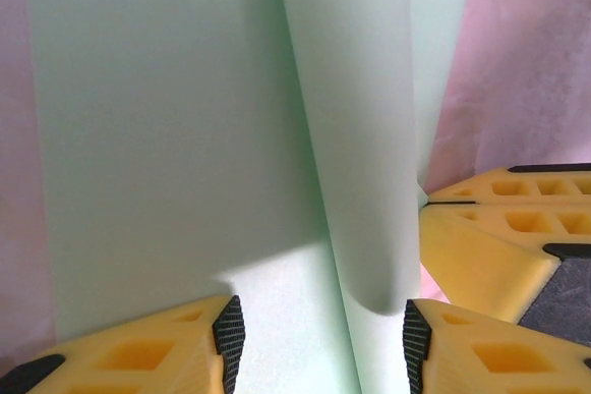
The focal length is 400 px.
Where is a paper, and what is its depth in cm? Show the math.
Pixel: (181, 187)
Edges: (44, 180), (311, 154)
Size in the image = √((311 - 44)² + (180 - 154)²) = 268 px
Real size ≈ 5.3 cm
Depth = focal length × real size / size in the image = 400 × 5.3 / 268 = 7.9 cm
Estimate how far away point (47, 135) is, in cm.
6.1
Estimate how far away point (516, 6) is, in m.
0.132
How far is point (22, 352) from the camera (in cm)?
6.7
